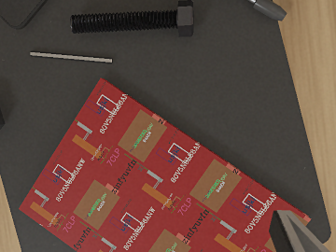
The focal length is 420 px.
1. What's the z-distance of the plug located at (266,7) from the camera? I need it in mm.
332 mm
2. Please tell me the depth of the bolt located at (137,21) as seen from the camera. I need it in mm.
333 mm
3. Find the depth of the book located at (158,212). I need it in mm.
354 mm
